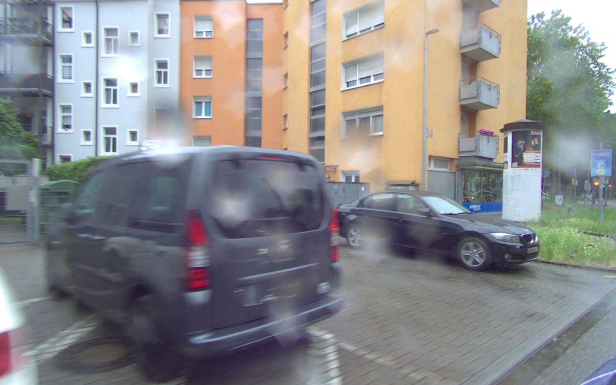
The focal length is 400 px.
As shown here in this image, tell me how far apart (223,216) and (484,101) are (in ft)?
74.0

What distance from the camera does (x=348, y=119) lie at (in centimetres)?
2365

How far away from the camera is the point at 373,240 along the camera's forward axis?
30.3 ft

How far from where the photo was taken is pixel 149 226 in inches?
120

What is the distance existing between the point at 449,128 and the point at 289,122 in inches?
415

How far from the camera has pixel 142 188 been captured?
3303 mm

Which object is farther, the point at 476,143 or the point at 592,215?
the point at 476,143

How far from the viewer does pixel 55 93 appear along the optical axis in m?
25.5

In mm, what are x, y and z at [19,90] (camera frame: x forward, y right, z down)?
(23928, -18510, -6311)

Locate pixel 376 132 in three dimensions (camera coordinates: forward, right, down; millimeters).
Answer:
(21901, 3674, -3112)

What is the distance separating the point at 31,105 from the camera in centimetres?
2669

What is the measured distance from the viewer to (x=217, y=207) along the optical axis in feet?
8.87

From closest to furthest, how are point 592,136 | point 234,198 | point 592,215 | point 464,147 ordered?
point 234,198 < point 592,215 < point 464,147 < point 592,136

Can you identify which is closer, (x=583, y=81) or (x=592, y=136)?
(x=583, y=81)

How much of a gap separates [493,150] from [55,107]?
2756 centimetres

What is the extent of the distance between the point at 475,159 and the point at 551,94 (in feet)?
65.0

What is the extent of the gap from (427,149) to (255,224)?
17.7 m

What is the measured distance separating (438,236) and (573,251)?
3.05 m

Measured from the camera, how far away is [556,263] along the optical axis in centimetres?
858

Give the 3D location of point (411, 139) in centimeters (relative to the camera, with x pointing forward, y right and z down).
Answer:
(2013, 505, -252)

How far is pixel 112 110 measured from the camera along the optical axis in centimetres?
2565

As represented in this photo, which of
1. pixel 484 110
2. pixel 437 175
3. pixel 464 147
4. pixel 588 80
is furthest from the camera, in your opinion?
pixel 588 80

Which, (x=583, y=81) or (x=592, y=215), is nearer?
(x=592, y=215)
